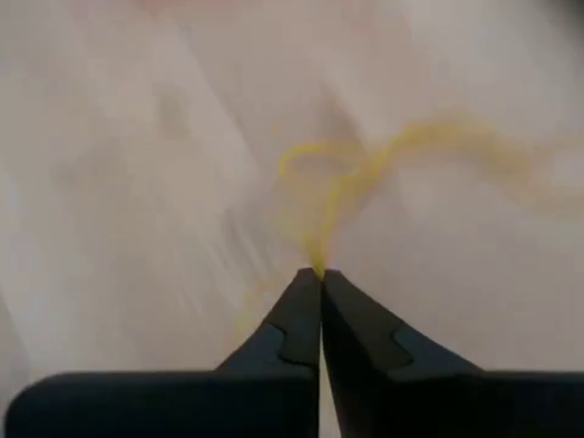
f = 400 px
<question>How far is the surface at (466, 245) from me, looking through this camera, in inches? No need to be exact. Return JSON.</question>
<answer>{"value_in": 6}</answer>
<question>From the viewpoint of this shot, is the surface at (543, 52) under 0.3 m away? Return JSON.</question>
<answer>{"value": true}</answer>
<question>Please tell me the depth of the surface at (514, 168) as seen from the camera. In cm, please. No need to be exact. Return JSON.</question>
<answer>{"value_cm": 17}</answer>
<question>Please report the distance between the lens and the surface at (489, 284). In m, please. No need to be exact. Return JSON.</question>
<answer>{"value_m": 0.16}</answer>
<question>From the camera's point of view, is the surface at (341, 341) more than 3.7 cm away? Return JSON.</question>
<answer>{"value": true}</answer>
